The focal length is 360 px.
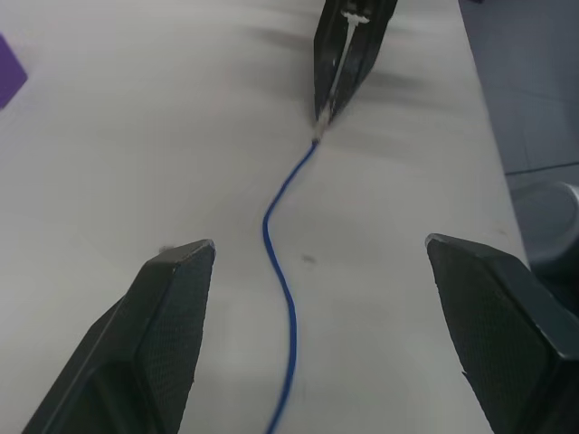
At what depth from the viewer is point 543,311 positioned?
0.199 feet

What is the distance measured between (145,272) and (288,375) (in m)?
0.08

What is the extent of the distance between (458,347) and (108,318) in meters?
0.08

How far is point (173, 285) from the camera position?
0.232 ft

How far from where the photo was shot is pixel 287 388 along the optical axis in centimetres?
13.1

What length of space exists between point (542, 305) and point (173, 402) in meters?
0.07

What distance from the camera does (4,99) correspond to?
0.20 m

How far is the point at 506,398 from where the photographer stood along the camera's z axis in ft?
0.22

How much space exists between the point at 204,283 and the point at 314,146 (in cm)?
12.9

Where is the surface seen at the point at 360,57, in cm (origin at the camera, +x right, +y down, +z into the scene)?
(3.9, -8.9, 19.8)

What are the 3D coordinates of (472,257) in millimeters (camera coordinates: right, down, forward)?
(40, 9, 78)

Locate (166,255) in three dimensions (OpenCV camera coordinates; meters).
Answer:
(-0.029, 0.009, 0.085)

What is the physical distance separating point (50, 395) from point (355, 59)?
198 mm

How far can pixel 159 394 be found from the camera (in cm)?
6.3

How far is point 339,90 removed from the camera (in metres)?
0.20

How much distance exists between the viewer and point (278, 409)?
12.7cm

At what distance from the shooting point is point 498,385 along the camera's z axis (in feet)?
0.22
